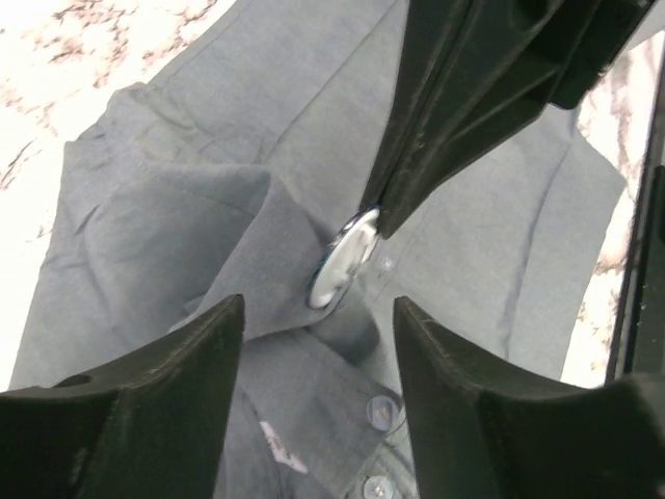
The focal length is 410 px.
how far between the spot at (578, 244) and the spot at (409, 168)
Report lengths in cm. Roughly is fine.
roughly 38 cm
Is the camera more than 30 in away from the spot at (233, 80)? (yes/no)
no
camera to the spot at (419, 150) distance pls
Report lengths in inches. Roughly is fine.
Roughly 5 in.
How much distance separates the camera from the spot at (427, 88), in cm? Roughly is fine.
12 cm.
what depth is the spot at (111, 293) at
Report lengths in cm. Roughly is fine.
About 24 cm from the camera.
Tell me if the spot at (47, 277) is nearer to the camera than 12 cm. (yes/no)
no
